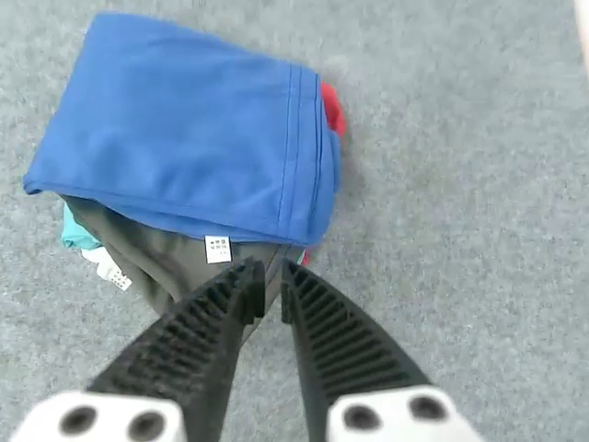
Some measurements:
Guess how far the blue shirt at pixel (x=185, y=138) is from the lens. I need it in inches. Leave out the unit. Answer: 9.9
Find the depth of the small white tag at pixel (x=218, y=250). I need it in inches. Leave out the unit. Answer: 9.9
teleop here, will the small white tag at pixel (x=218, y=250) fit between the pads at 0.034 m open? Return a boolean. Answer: true
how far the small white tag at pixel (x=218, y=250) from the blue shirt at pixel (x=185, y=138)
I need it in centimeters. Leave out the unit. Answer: 7.0
